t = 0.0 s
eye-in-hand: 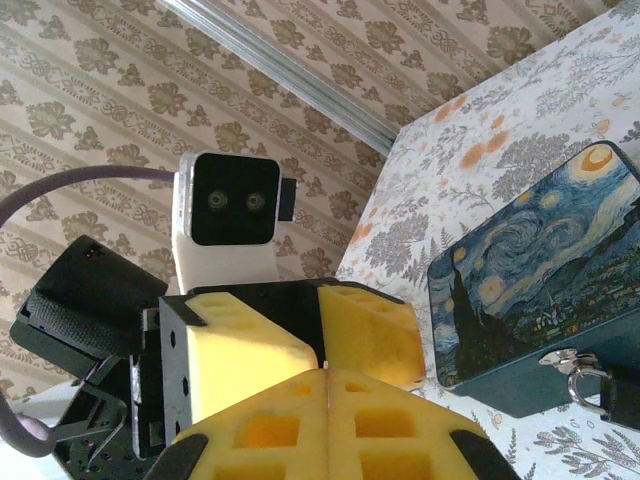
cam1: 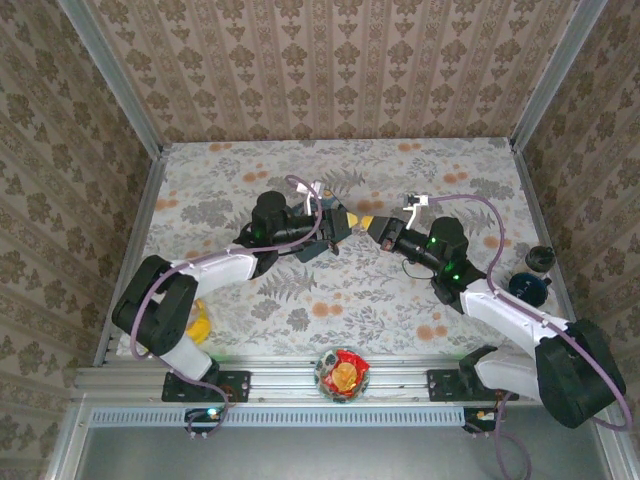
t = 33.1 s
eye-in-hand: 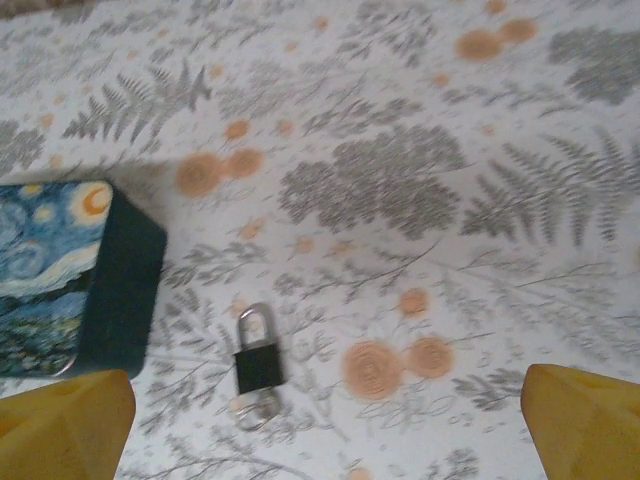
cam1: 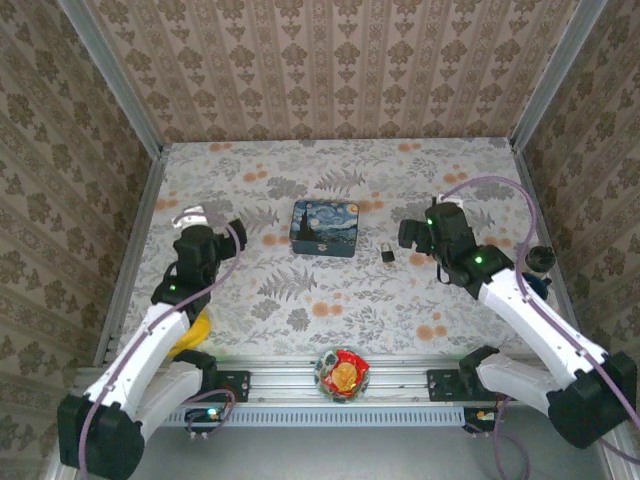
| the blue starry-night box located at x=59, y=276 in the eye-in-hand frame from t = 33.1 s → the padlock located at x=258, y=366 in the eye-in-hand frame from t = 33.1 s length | 0.138m |
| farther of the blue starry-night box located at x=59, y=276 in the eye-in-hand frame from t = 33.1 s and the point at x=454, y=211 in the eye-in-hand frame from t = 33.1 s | The point at x=454, y=211 in the eye-in-hand frame from t = 33.1 s |
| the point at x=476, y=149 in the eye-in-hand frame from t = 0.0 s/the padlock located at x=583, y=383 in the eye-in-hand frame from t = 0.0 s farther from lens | The point at x=476, y=149 in the eye-in-hand frame from t = 0.0 s |
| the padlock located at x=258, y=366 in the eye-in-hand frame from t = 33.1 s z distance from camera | 0.266m |
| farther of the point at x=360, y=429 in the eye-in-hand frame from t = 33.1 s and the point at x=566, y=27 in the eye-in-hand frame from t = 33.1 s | The point at x=566, y=27 in the eye-in-hand frame from t = 33.1 s |
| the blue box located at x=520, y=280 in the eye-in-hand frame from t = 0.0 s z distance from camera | 0.266m |
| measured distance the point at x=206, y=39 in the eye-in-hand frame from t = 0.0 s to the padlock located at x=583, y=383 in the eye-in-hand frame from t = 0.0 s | 0.818m |
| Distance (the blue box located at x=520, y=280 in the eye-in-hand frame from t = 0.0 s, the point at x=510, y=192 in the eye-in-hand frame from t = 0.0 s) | 0.200m |
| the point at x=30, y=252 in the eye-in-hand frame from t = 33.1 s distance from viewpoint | 0.249m |
